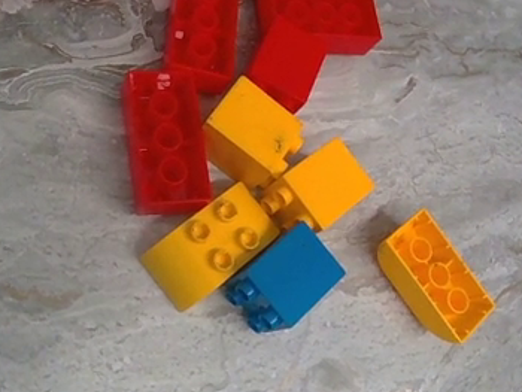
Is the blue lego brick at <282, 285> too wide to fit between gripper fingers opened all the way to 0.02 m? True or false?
True.
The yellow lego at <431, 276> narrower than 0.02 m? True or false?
False.
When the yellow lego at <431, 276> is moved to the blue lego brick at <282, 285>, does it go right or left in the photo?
Left.
